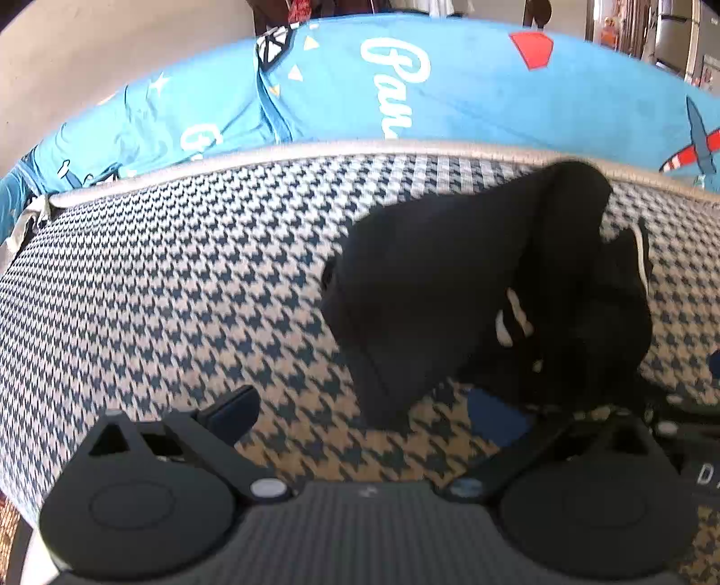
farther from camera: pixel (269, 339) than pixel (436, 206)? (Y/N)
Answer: Y
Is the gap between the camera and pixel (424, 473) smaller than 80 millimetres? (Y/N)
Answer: N
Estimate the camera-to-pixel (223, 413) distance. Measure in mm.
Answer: 108
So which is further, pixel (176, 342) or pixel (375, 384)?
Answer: pixel (176, 342)
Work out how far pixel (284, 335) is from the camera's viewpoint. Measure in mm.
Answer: 237
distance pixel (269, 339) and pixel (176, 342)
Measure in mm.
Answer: 87
